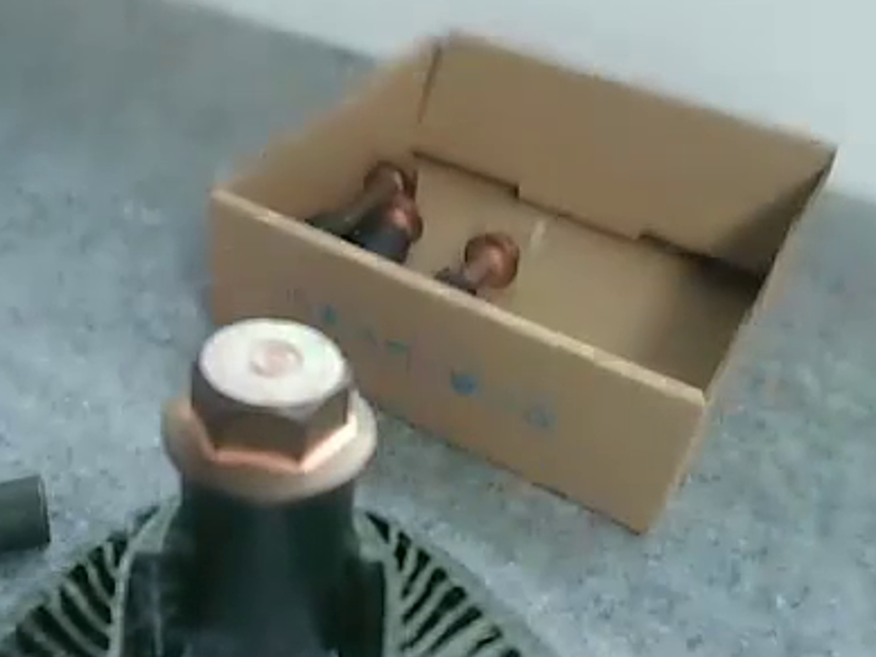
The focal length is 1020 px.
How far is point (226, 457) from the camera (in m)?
0.10
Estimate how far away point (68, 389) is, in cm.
30.6
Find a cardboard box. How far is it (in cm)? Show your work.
Pixel: (653, 211)
Opposite edges: (300, 133), (738, 341)
Span in the image = √((738 − 300)² + (341 − 133)²) = 485 px
True span ≈ 16.3 cm
Distance = focal length × true span ÷ span in the image = 1020 × 16.3 ÷ 485 = 34.3 cm
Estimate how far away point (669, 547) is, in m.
0.28
